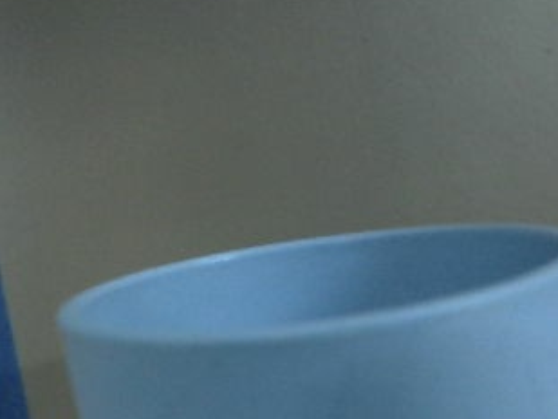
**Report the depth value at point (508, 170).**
23.0 cm

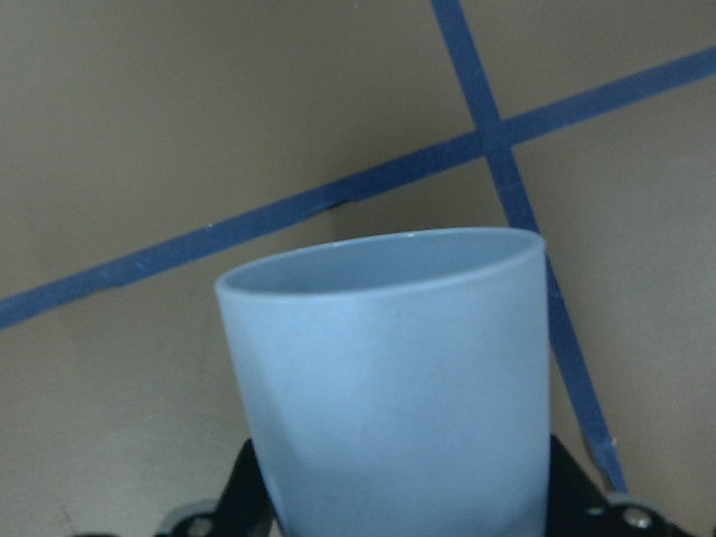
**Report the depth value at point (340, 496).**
11.8 cm

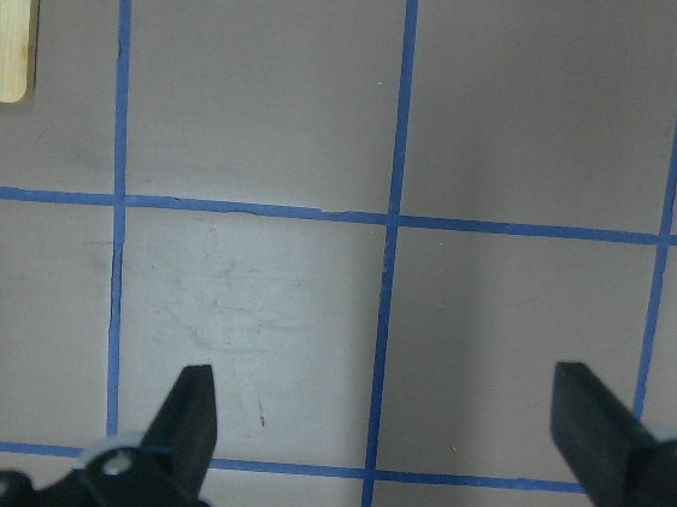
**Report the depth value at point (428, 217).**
49.1 cm

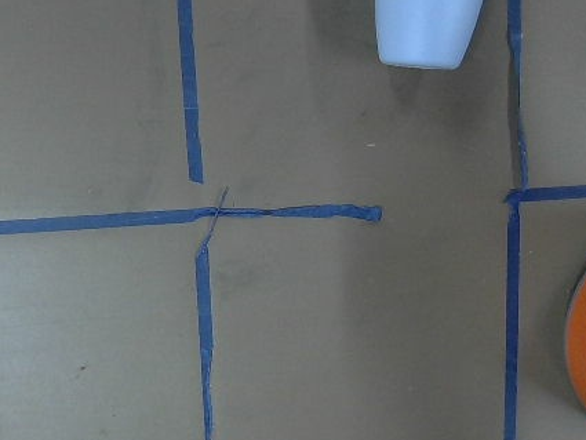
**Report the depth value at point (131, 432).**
46.8 cm

